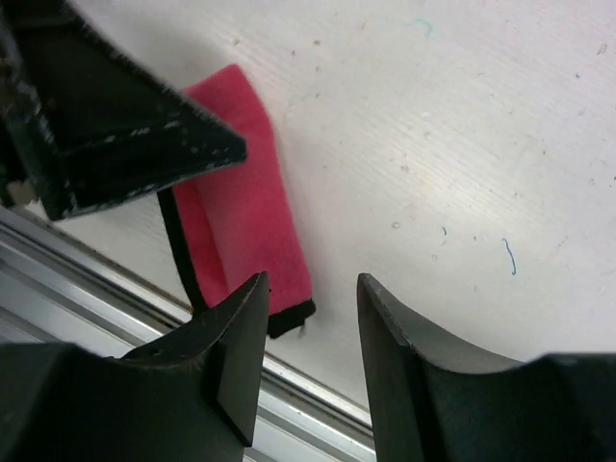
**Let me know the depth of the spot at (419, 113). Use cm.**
approximately 23.2 cm

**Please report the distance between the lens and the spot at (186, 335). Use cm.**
approximately 8.6 cm

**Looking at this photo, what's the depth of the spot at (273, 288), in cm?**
approximately 21.2 cm

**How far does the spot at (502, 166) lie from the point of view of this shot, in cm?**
approximately 23.2 cm

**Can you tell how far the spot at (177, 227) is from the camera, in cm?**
approximately 22.6 cm

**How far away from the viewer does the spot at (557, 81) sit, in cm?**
approximately 22.6 cm

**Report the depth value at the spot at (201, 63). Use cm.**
approximately 23.6 cm

